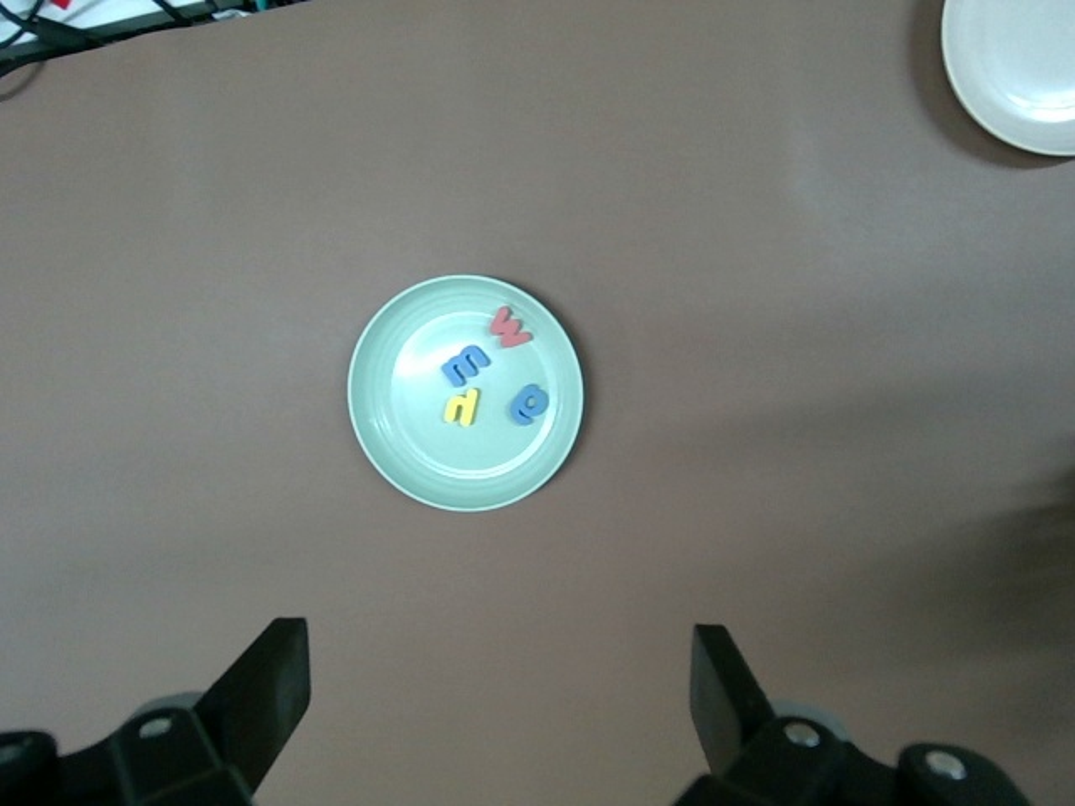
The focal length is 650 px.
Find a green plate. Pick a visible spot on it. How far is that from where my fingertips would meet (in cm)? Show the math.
Where the fingertips would meet: pixel (501, 656), depth ≈ 16.4 cm
Green plate: pixel (445, 360), depth ≈ 56.7 cm
Forward = object depth - fingertip depth = 56.7 - 16.4 = 40.3 cm
Right of the fingertips ≈ -7.4 cm
Down from the fingertips ≈ -10.6 cm
Distance = sqrt(forward^2 + right^2 + down^2) = sqrt(40.3^2 + (-7.4)^2 + (-10.6)^2) = 42.3 cm
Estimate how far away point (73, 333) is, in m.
0.59
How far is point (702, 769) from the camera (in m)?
0.60
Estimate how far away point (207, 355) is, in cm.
58.8
